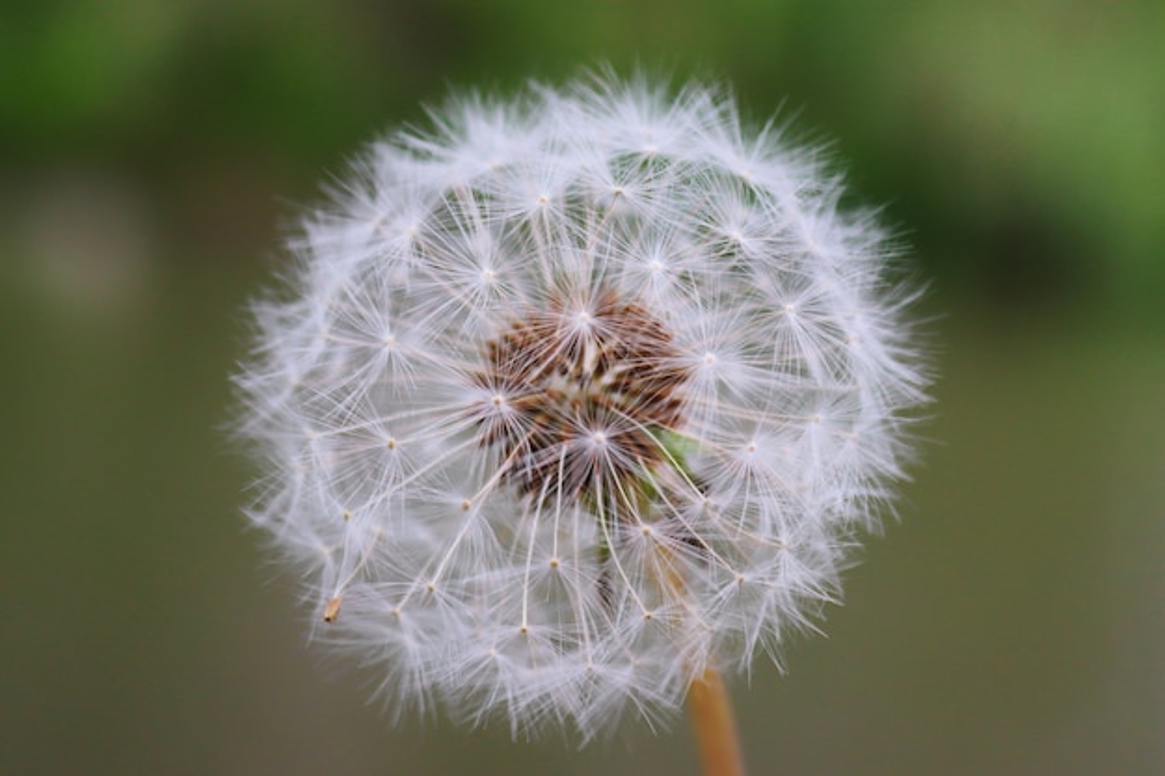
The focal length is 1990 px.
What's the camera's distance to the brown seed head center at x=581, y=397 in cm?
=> approximately 12.9 centimeters
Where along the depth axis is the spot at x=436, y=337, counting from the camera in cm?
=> approximately 13.5 centimeters
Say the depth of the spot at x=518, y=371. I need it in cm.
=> approximately 12.9 centimeters
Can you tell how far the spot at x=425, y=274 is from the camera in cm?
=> approximately 13.8 centimeters
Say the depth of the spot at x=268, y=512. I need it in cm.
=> approximately 13.7 centimeters
